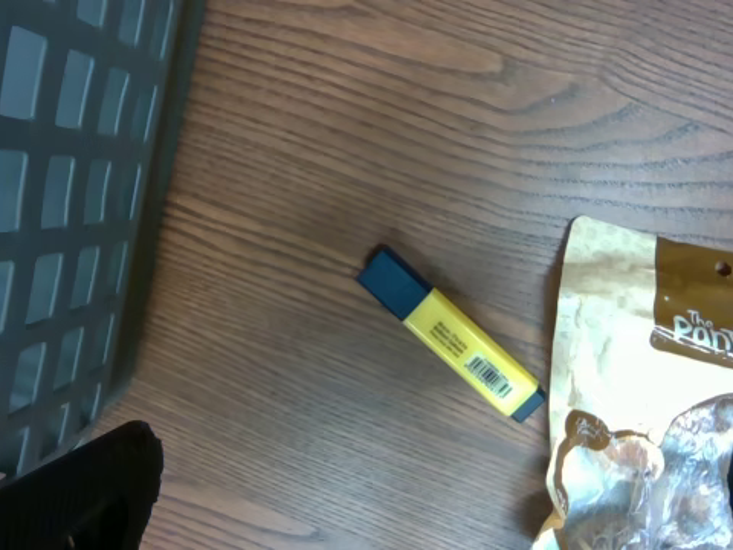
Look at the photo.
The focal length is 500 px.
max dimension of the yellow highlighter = 0.115 m
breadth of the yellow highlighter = 0.024 m
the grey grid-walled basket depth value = 0.156 m
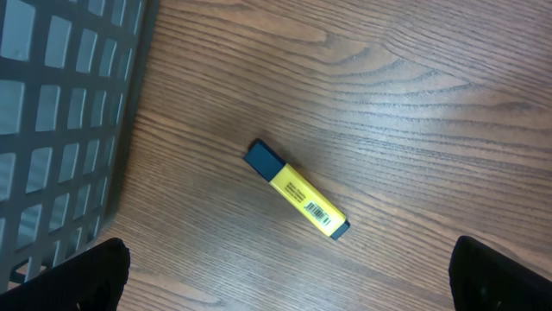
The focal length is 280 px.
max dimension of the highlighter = 0.114 m
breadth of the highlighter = 0.025 m
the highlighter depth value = 0.253 m
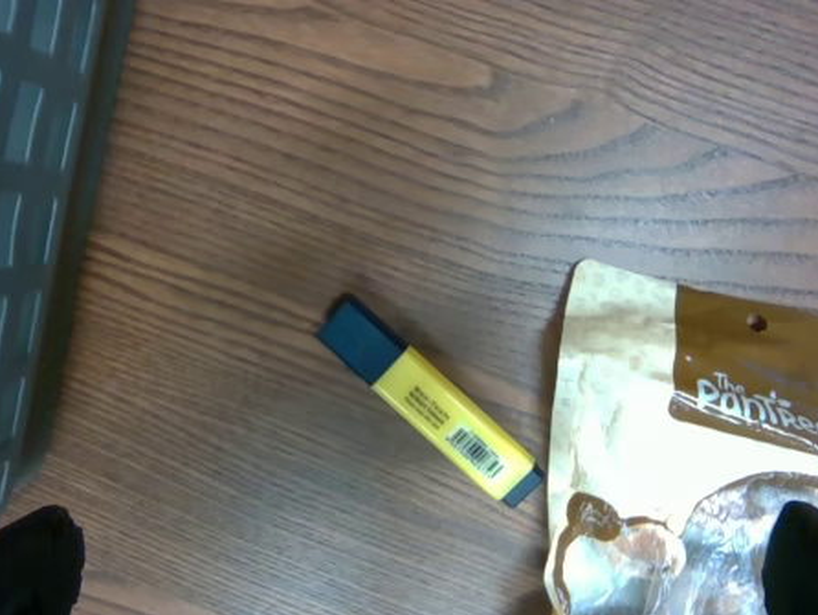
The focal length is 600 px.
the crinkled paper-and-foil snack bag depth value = 0.224 m
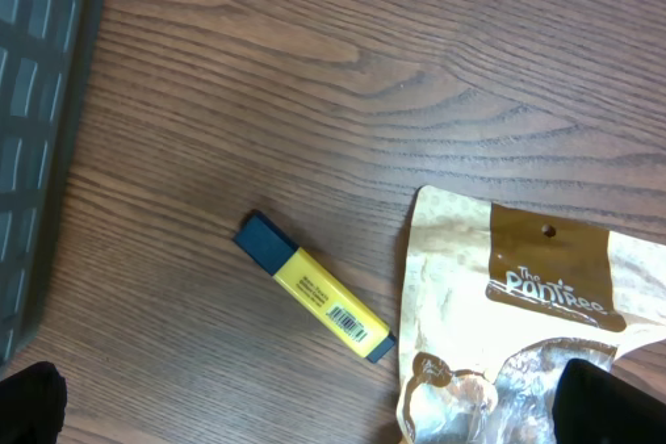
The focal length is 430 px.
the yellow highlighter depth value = 0.251 m
